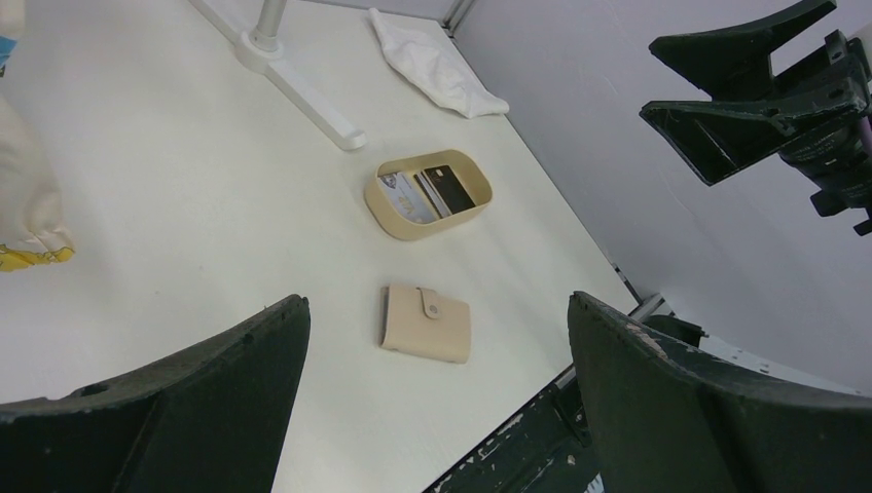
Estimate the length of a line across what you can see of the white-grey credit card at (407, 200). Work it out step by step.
True span ≈ 8.2 cm
Opposite edges: (387, 174), (424, 223)
Span in the image = √((424 - 387)² + (223 - 174)²) = 61 px
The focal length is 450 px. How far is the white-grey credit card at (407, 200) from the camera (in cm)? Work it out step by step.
Depth = focal length × true span / span in the image = 450 × 8.2 / 61 = 60.5 cm
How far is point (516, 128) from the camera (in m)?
0.95
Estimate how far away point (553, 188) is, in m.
0.82
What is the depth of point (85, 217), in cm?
38.3
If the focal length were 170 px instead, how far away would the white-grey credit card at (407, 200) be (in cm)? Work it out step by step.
Depth = focal length × true span / span in the image = 170 × 8.2 / 61 = 22.9 cm
